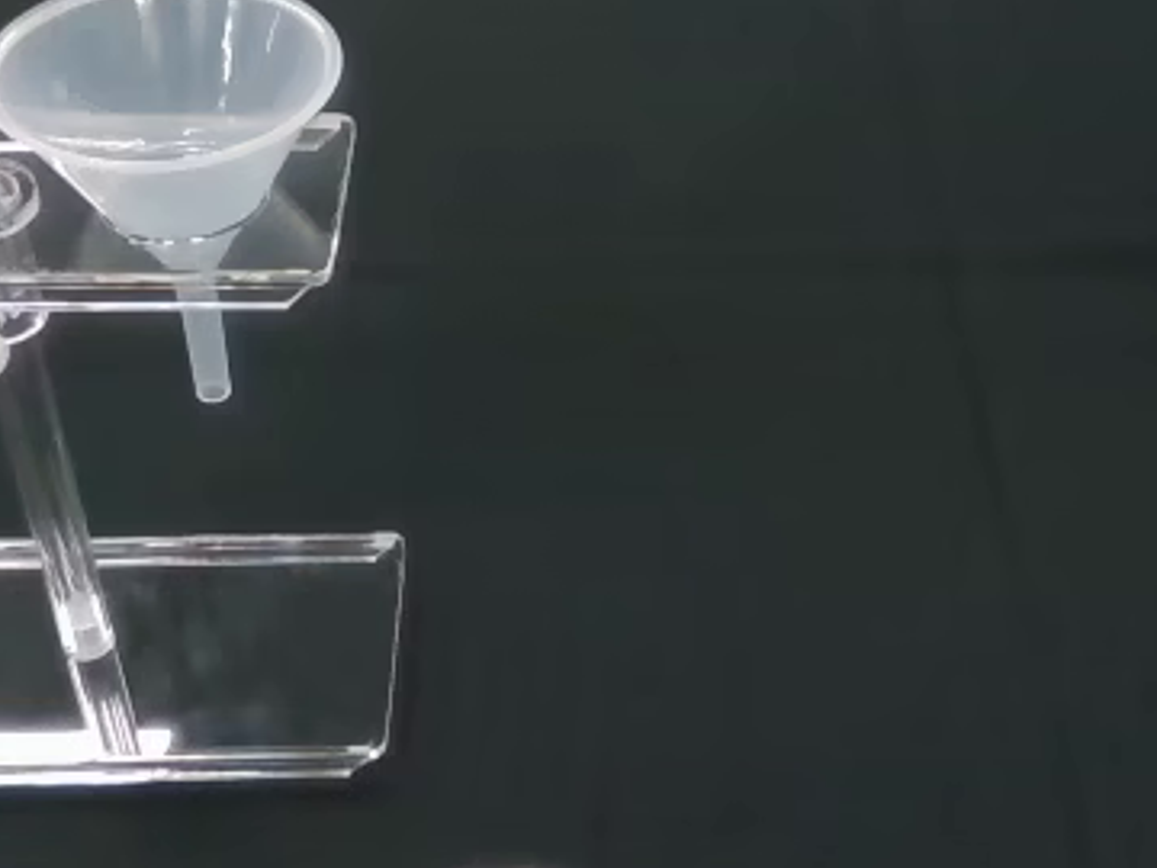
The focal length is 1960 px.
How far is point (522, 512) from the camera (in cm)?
69.5
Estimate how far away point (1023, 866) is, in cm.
58.5
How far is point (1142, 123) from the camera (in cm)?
88.5
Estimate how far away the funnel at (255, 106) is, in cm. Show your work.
Physical size ≈ 7.4 cm
Endpoints: (107, 218), (339, 45)
Apparent size = sqrt((339 - 107)^2 + (218 - 45)^2) = 289 px
Distance from the camera = focal length * physical size / apparent size = 1960 * 7.4 / 289 = 50.2 cm
